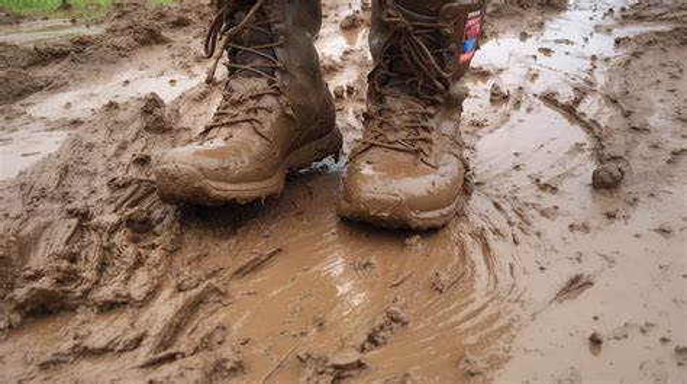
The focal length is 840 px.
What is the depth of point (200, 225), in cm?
84.6
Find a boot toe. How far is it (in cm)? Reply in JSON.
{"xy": [402, 190], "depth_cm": 81.4}
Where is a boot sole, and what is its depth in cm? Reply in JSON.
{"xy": [239, 192], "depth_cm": 81.4}
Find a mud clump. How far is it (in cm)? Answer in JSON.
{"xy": [384, 329], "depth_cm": 71.9}
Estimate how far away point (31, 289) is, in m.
0.723
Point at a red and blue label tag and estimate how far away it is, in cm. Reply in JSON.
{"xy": [470, 36], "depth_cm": 90.5}
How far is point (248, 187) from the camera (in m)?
0.821
